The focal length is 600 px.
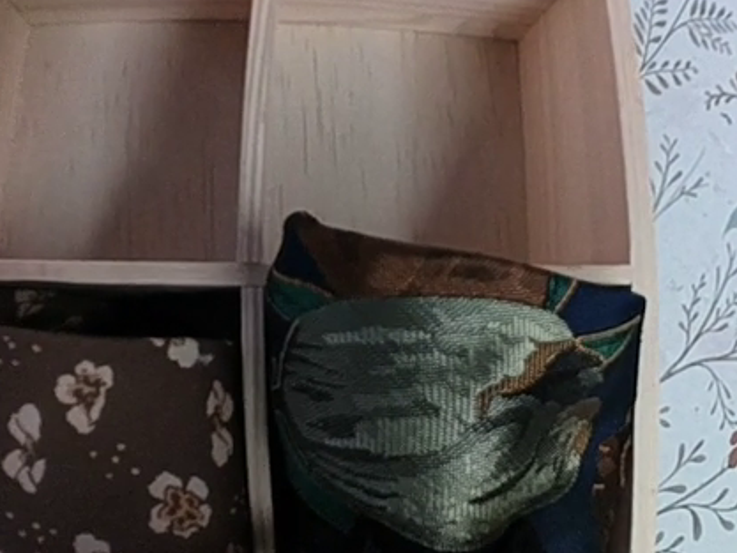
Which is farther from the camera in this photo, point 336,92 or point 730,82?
point 730,82

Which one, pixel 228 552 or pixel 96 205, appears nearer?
pixel 228 552

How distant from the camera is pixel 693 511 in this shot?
170 millimetres

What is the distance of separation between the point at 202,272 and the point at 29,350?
33 millimetres

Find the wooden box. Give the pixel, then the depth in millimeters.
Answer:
(624, 147), 114 millimeters

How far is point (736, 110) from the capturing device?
18.1cm

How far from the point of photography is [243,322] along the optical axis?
0.328 feet

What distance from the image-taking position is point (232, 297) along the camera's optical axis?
105mm

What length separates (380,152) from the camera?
16.2cm

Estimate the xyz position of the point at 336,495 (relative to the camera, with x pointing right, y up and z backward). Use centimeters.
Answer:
(-0.5, -3.3, -8.7)

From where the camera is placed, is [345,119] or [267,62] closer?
[267,62]

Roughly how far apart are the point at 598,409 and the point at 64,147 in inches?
5.71

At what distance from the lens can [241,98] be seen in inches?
6.11

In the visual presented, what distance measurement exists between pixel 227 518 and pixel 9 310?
2.11 inches

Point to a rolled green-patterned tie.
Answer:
(432, 421)

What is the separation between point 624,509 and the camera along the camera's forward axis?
11.0 centimetres

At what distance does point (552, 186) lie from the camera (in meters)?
0.148

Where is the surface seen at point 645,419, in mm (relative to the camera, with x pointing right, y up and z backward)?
(55, -30, -111)

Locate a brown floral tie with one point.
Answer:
(60, 484)

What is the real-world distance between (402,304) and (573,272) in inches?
1.84
